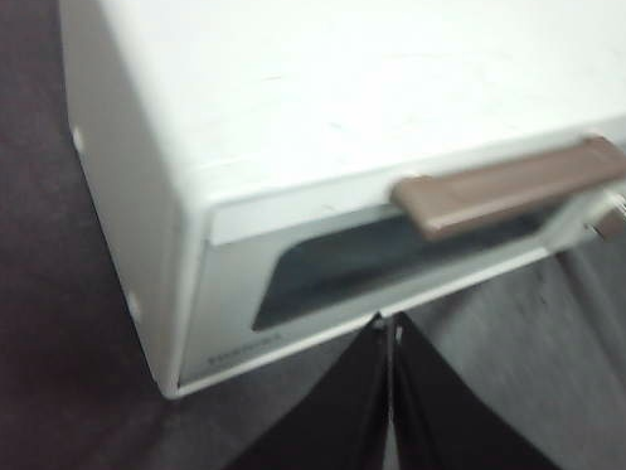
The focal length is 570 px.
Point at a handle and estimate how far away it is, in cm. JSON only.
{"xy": [452, 204], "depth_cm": 23.5}
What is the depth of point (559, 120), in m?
0.28
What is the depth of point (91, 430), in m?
0.31
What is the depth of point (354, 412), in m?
0.09
